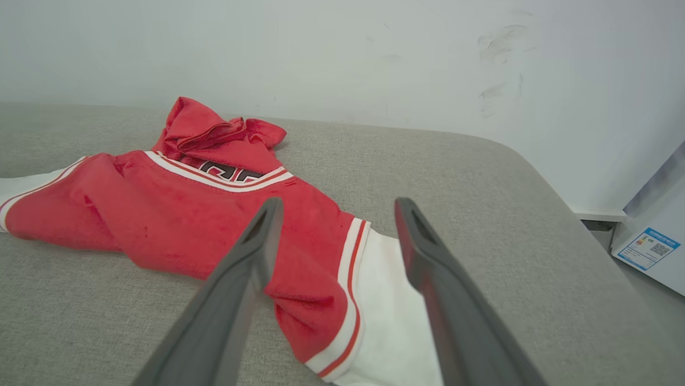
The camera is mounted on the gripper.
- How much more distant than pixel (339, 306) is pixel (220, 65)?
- 366 mm
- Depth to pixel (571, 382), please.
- 193 mm
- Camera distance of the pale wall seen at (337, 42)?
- 512 mm
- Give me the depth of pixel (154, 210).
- 212 mm
